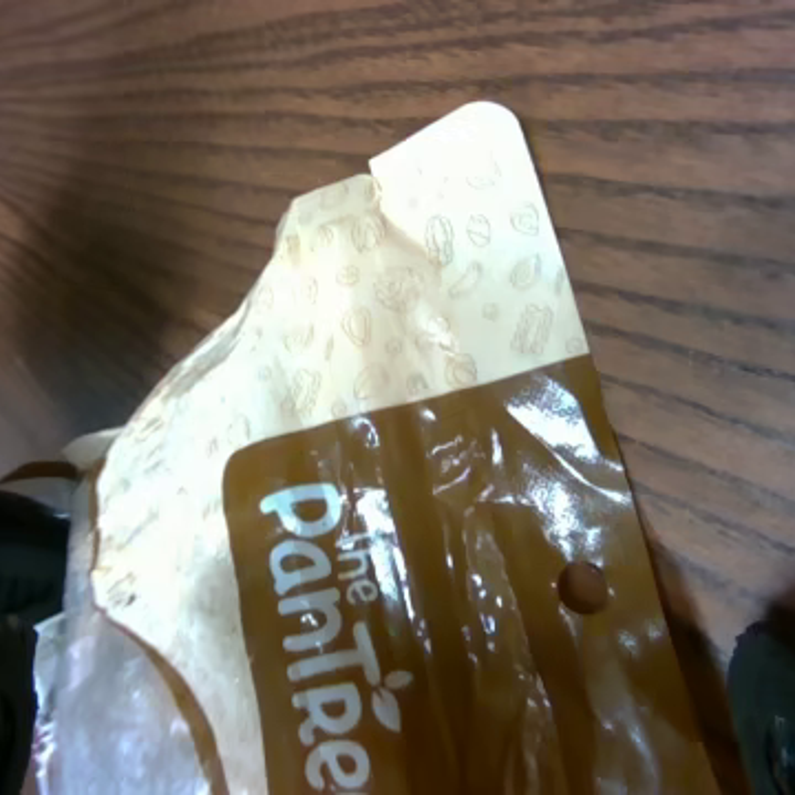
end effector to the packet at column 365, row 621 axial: 20 mm.
